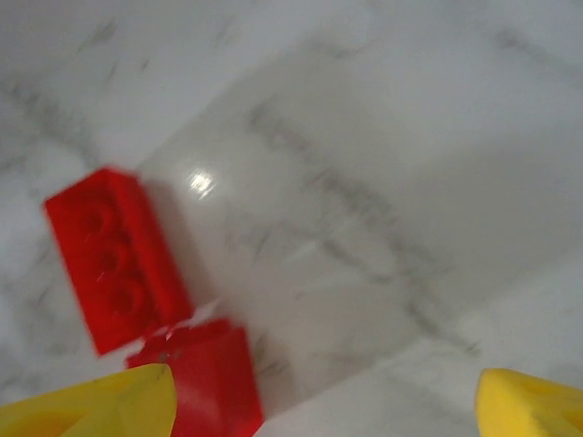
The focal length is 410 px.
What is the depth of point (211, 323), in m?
0.15
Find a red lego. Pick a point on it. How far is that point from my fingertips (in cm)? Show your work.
Where the fingertips would meet: at (325, 387), depth: about 9.3 cm
Red lego: at (128, 285), depth: about 14.5 cm
Forward = object depth - fingertip depth = 14.5 - 9.3 = 5.2 cm
Right of the fingertips: about -7.1 cm
Down from the fingertips: about -1.7 cm
Distance = sqrt(forward^2 + right^2 + down^2) = sqrt(5.2^2 + (-7.1)^2 + (-1.7)^2) = 9.0 cm
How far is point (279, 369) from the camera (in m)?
0.15
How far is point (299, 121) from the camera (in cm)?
15.8
